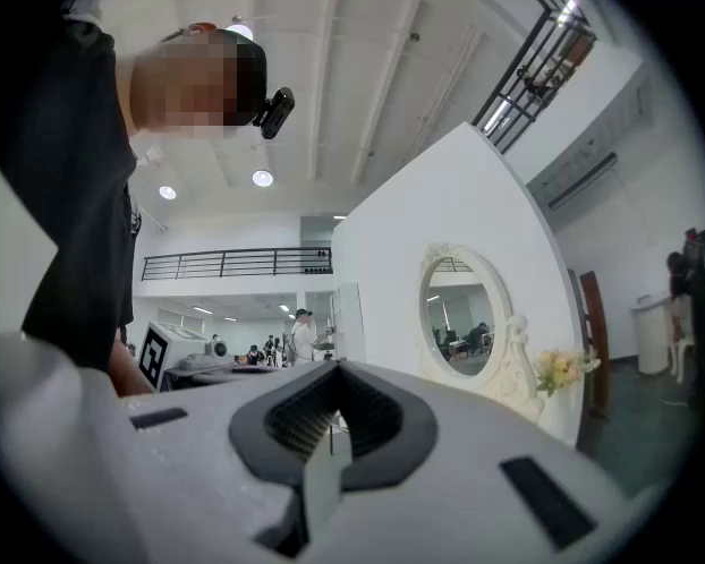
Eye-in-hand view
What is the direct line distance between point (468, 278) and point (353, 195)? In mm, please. 5104 millimetres
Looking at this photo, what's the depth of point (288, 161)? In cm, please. 386 centimetres
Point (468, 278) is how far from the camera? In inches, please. 27 inches
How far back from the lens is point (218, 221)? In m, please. 4.12 metres
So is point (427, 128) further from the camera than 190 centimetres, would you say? yes
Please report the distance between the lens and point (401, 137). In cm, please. 360 centimetres
